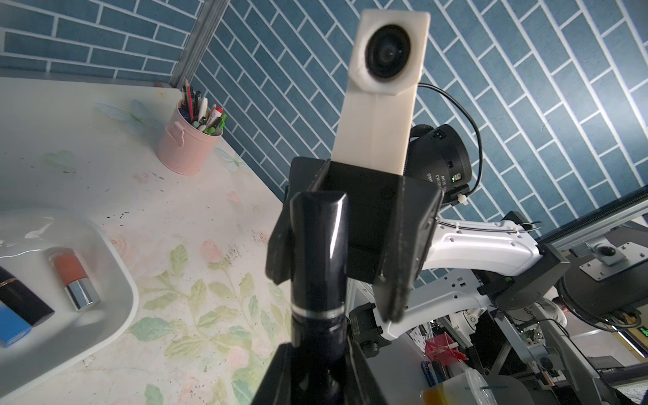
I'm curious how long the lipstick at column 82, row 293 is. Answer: 8.3 cm.
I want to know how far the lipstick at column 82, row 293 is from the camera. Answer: Depth: 27.9 cm.
